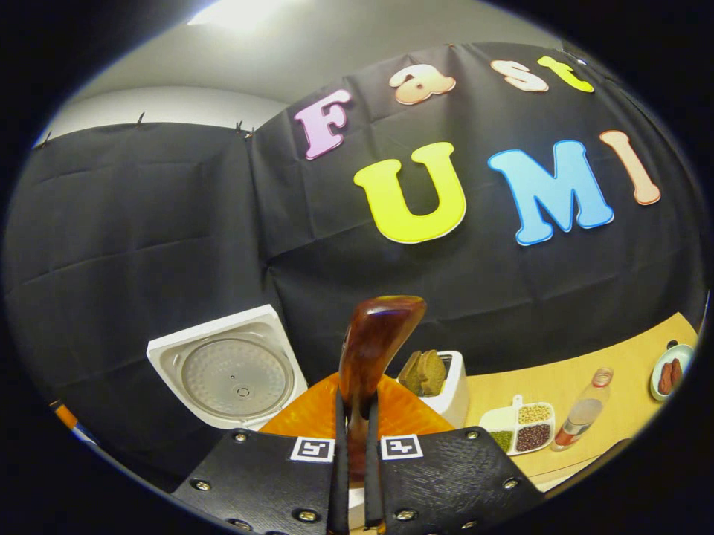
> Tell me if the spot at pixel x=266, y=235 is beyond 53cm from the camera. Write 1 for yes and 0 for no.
1
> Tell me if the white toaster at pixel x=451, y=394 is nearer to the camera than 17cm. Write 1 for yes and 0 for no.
0
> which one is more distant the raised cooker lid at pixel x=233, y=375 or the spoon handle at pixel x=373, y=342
raised cooker lid
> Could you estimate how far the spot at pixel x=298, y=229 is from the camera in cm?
88.8
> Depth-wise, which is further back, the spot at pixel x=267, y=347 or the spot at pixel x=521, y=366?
spot at pixel x=521, y=366
